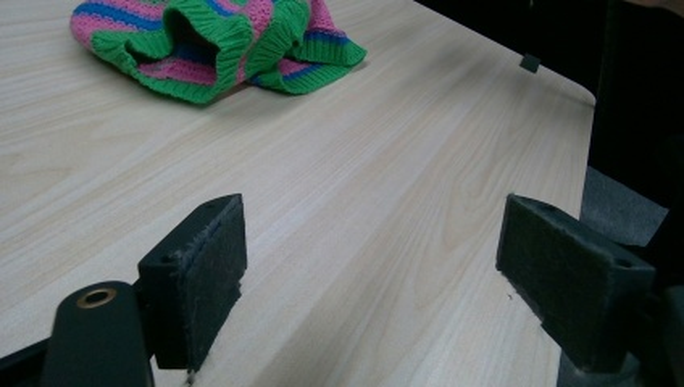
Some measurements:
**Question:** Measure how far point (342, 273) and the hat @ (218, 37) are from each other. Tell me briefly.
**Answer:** Measured in 3D, the distance from point (342, 273) to the hat @ (218, 37) is 5.7 inches.

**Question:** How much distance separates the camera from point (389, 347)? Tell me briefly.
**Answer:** Along the camera's viewing axis, point (389, 347) is 5.9 inches out.

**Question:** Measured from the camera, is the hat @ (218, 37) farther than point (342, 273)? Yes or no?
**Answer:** yes

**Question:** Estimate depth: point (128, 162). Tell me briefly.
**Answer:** From where the picture was taken, point (128, 162) is about 7.0 inches away.

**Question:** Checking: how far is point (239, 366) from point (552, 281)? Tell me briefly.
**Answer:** The real-world distance between point (239, 366) and point (552, 281) is approximately 4.3 inches.

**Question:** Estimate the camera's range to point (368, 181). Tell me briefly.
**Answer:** The range from the camera to point (368, 181) is 8.4 inches.

